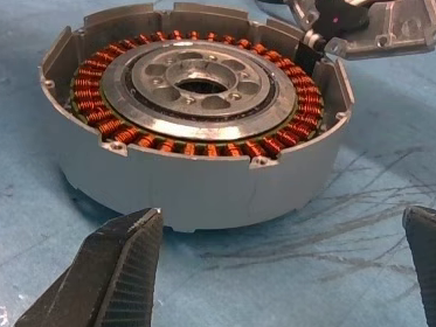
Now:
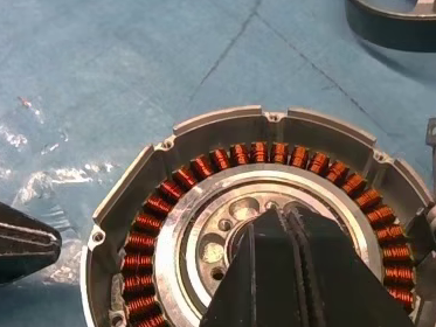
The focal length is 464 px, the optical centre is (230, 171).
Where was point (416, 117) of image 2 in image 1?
hidden
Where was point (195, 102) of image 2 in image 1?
hidden
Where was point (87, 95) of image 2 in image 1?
[31, 13]
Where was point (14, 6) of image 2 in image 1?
out of view
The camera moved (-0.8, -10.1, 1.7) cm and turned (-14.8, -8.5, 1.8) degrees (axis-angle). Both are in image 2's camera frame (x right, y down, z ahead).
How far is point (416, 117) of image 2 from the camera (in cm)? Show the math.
Same point in image 1: hidden, so can't triangulate
Depth by eye ≈ 18.9 cm
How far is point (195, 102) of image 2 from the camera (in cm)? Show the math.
Same point in image 1: hidden, so can't triangulate
Depth by eye ≈ 19.5 cm
